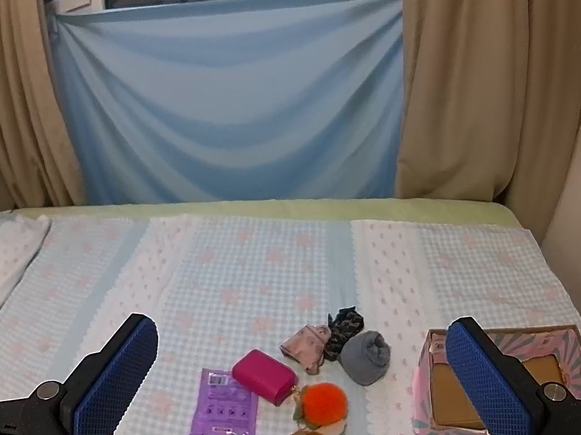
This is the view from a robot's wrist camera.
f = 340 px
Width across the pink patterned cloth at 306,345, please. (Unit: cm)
7 cm
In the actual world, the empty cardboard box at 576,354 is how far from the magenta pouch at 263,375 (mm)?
589 mm
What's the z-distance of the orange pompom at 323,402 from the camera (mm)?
498 mm
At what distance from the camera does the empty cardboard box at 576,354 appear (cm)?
46 cm
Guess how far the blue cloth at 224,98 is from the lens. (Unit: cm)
101 cm
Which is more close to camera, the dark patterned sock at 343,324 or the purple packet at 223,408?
the purple packet
